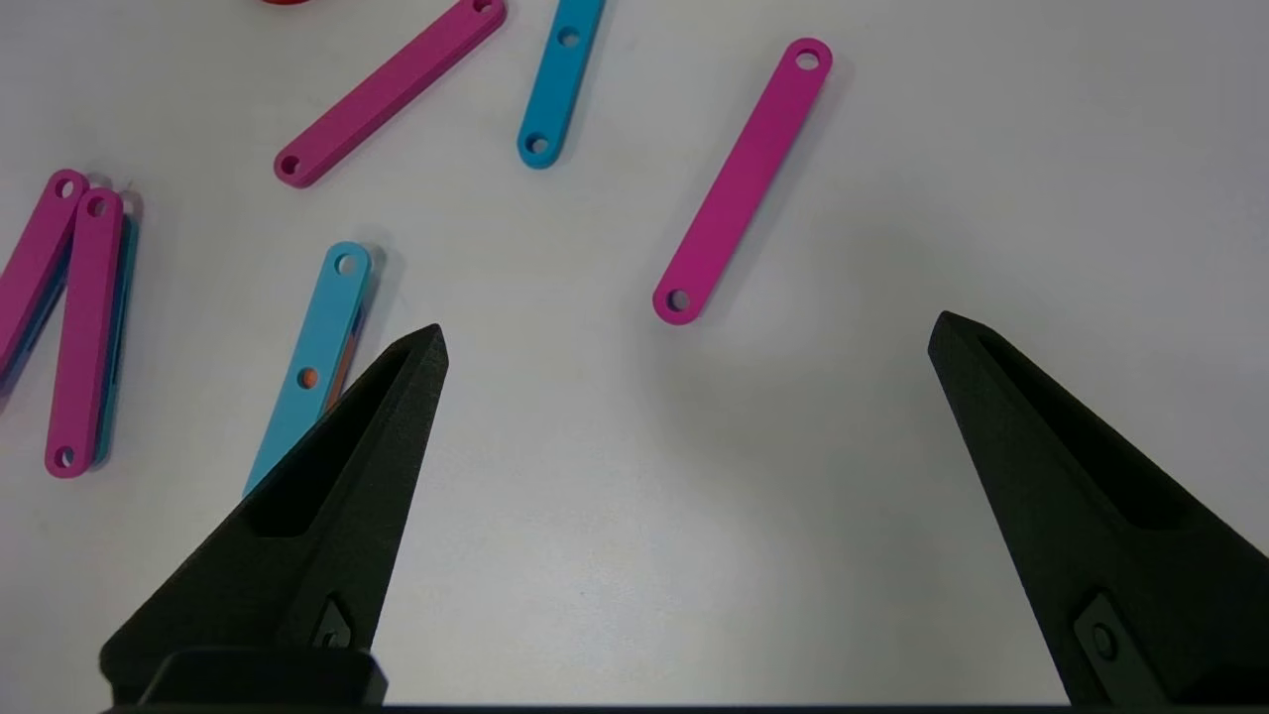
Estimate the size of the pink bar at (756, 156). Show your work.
Physical size: about 13.0 cm
Endpoints: (667, 322), (819, 41)
Apparent size = sqrt((819 - 667)^2 + (322 - 41)^2) = 319 px
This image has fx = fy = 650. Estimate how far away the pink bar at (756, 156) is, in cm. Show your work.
Depth = focal length * physical size / apparent size = 650 * 13.0 / 319 = 26.5 cm
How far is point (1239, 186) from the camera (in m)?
0.245
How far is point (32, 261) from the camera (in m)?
0.289
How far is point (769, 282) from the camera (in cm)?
26.1
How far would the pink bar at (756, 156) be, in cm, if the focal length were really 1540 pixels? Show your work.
Depth = focal length * physical size / apparent size = 1540 * 13.0 / 319 = 62.8 cm
